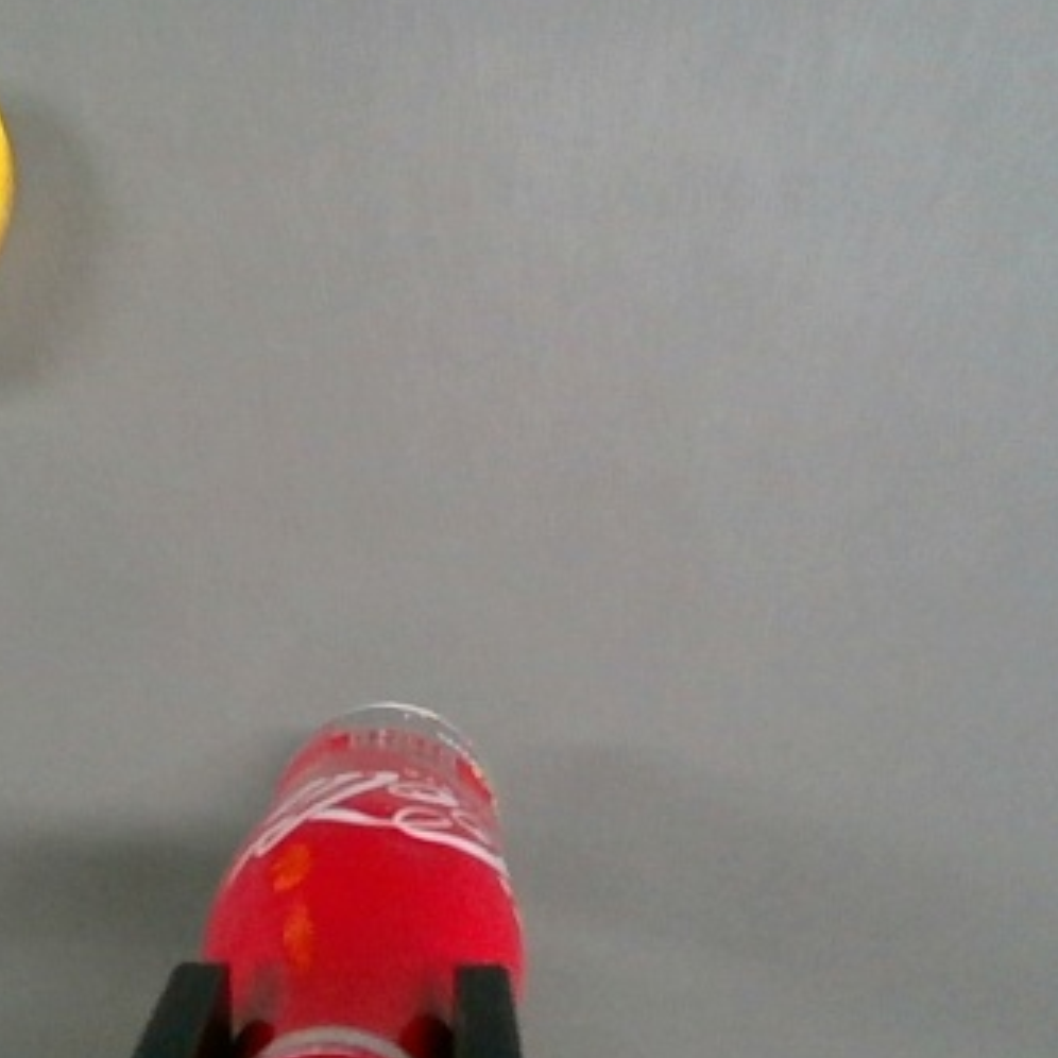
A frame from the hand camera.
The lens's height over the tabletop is 0.354m.
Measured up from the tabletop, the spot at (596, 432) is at 0.000m.
